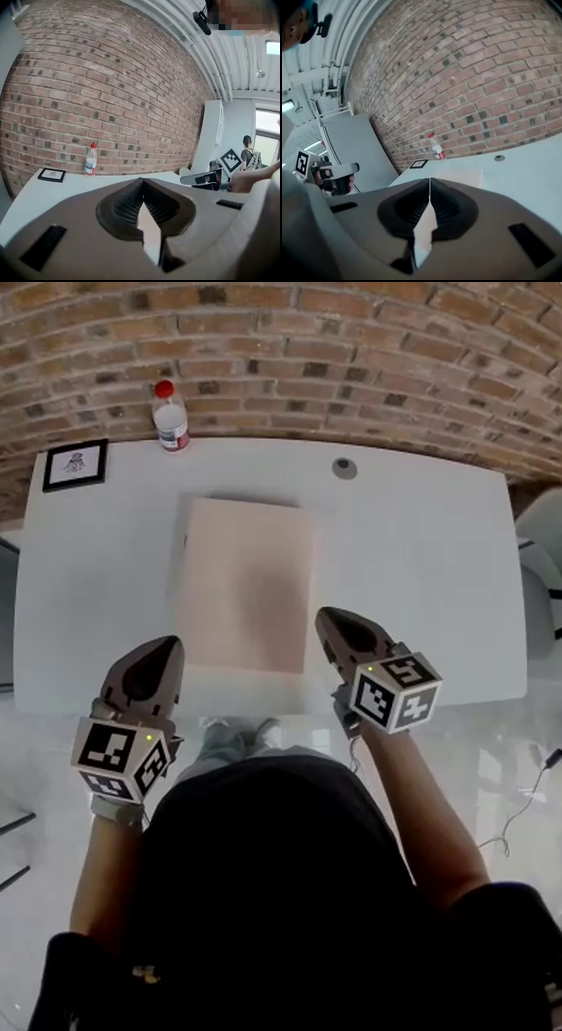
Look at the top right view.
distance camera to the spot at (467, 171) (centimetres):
39
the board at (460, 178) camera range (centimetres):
38
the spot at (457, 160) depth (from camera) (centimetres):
53
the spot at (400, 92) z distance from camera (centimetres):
60
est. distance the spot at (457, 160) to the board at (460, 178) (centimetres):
17
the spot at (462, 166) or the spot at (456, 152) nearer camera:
spot at (462, 166)
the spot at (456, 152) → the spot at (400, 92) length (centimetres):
64
